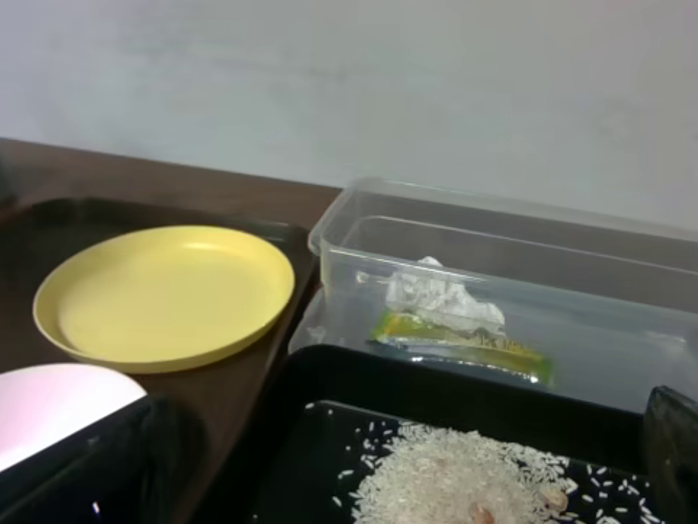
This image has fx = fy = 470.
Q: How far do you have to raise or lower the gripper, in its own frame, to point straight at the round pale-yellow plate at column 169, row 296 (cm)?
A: down: 11.4 cm
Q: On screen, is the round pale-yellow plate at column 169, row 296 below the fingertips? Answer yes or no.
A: no
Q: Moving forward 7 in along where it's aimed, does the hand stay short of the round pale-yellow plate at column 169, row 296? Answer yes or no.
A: yes
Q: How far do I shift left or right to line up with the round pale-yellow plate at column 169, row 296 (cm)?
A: left: 18.9 cm
